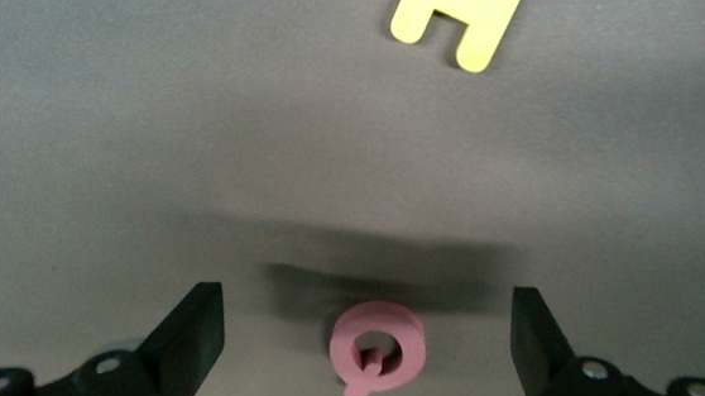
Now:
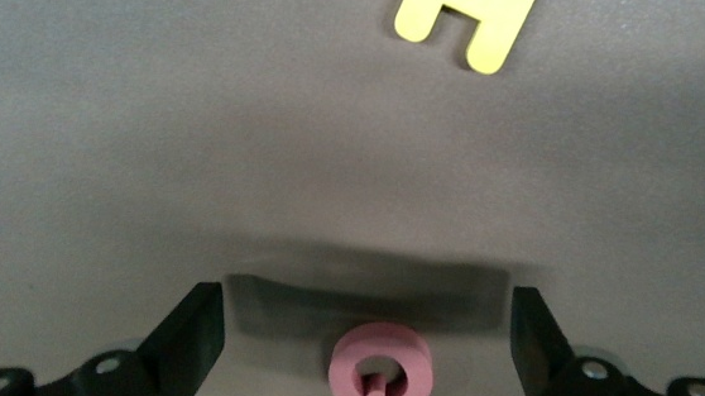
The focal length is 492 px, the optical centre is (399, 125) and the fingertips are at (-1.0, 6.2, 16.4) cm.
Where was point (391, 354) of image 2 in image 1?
[387, 330]
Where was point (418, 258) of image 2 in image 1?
[412, 242]
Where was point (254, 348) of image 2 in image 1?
[260, 325]
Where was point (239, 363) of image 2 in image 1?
[246, 339]
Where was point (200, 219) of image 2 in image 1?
[211, 206]
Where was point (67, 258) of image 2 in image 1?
[87, 242]
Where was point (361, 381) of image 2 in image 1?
[360, 355]
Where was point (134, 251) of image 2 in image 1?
[149, 235]
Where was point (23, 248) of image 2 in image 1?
[47, 233]
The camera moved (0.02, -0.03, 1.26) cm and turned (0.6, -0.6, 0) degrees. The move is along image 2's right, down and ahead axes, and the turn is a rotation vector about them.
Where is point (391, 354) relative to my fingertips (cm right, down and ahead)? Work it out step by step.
Match in image 1: (387, 330)
Lens distortion: small
With the camera's turn undone = (387, 330) rotated by (-0.6, 0.6, 0) degrees = (392, 336)
Parallax in y = 336 - 354 = -18 px
Pixels from centre = 336 - 125 = 211 px
Depth = (focal length * move down - pixels from centre * move ahead) / parallax = (492 * (-0.03) - 211 * 1.26) / (-18) = (-14.76 - 265.86) / (-18) = -280.62 / (-18) = 15.6 cm
Right of the camera = (x - centre x) * depth / focal length = (391 - 399) * 15.6 / 492 = -0.3 cm
Down from the camera = (y - centre y) * depth / focal length = (354 - 125) * 15.6 / 492 = 7.3 cm
Offset = (right, down, depth) - fingertips = (-0.3, 7.3, 15.6) - (-1.0, 6.2, 16.4) = (0.7, 1.1, -0.8) cm
Between the fingers? maybe
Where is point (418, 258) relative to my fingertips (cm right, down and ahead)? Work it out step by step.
Match in image 1: (412, 242)
Lens distortion: small
With the camera's turn undone = (412, 242) rotated by (-0.6, 0.6, 0) degrees = (417, 247)
Parallax in y = 247 - 258 = -11 px
Pixels from centre = 247 - 125 = 122 px
Depth = (focal length * move down - pixels from centre * move ahead) / parallax = (492 * (-0.03) - 122 * 1.26) / (-11) = (-14.76 - 153.72) / (-11) = -168.48 / (-11) = 15.3 cm
Right of the camera = (x - centre x) * depth / focal length = (418 - 399) * 15.3 / 492 = 0.6 cm
Down from the camera = (y - centre y) * depth / focal length = (258 - 125) * 15.3 / 492 = 4.1 cm
Offset = (right, down, depth) - fingertips = (0.6, 4.1, 15.3) - (-1.0, 6.2, 16.4) = (1.6, -2.1, -1.1) cm
Between the fingers? no
